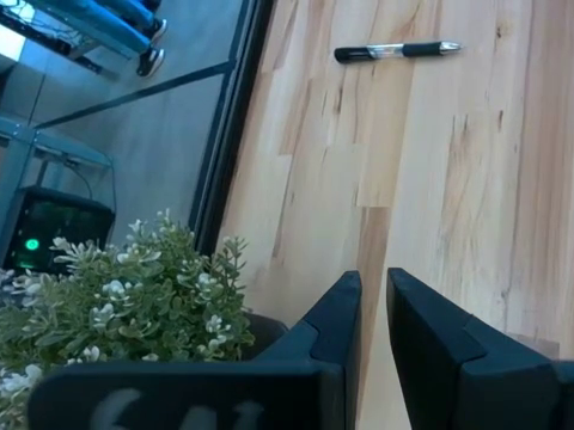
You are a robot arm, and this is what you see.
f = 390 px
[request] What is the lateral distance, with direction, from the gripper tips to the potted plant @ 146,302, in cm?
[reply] Left 11.8 cm
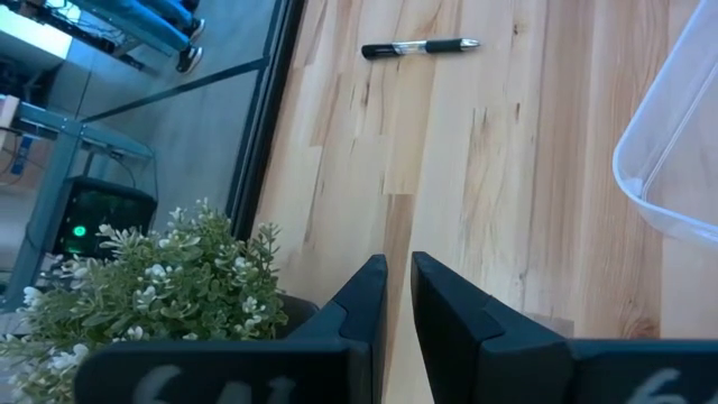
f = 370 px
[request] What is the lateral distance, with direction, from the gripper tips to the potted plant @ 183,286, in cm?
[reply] Left 11.7 cm
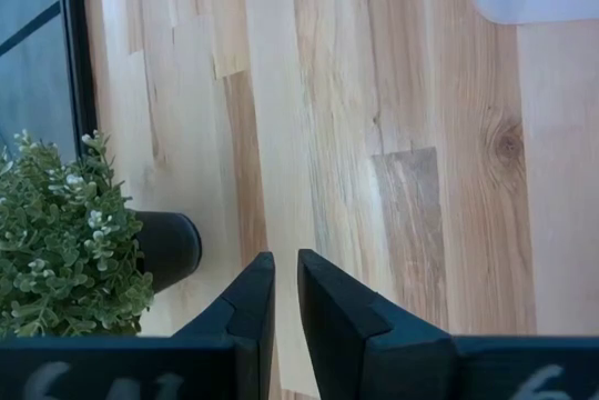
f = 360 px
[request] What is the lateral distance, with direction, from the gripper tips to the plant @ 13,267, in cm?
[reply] Left 13.5 cm
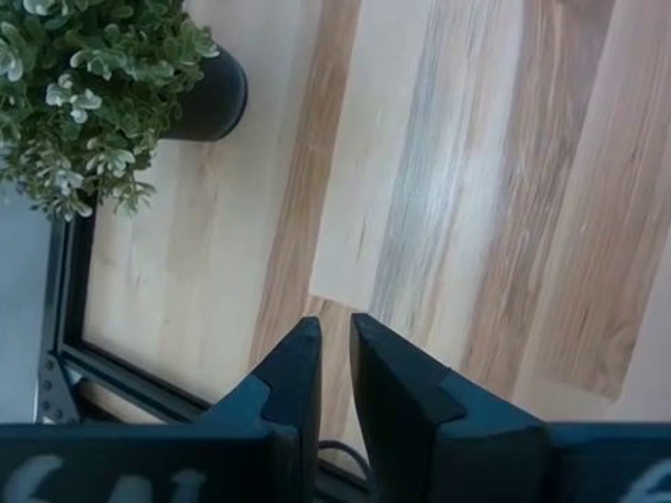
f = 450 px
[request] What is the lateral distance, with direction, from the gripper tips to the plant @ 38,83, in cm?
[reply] Left 10.7 cm
